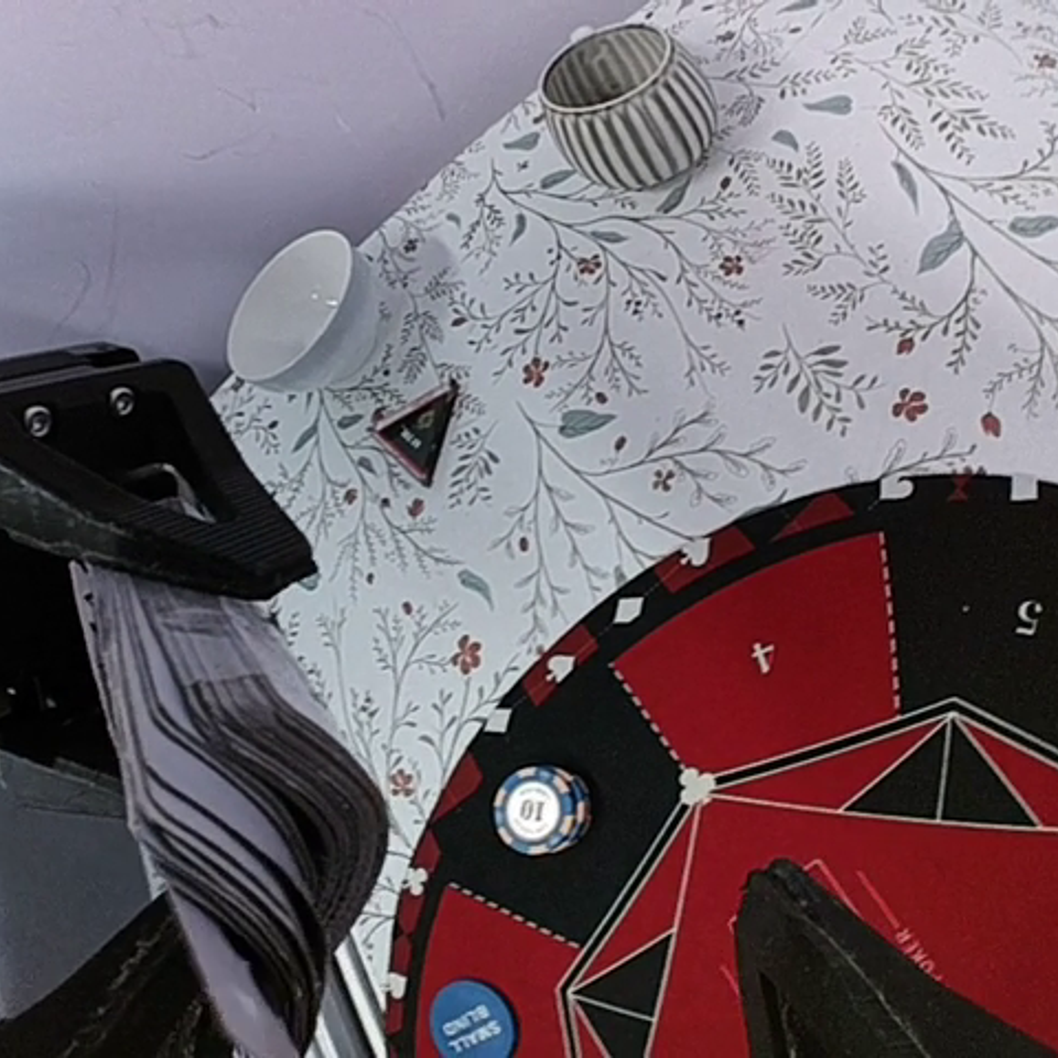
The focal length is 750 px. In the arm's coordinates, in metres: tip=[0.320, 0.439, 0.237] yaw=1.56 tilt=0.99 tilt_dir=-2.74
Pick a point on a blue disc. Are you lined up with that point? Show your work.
Blue disc: pixel (470, 1019)
Where the gripper would land, going straight down: (783, 849)
Gap right in the picture ~ -0.151 m
Gap up in the picture ~ -0.076 m
Picture right, in the arm's axes = (cos(yaw), sin(yaw)) = (cos(1.56), sin(1.56)) = (0.011, 1.000)
Picture up, in the arm's axes = (-sin(yaw), cos(yaw)) = (-1.000, 0.011)
Move = gap right * picture right + gap up * picture up = -0.151 * (0.011, 1.000) + (-0.076) * (-1.000, 0.011) = (0.074, -0.152) m
Target = tip + move = (0.320, 0.439) + (0.074, -0.152) = (0.394, 0.287) m
Length of the move = sqrt(0.074**2 + (-0.152)**2) = 0.169 m
Lined up (within 0.02 m)? 0.169 >= 0.02, so no
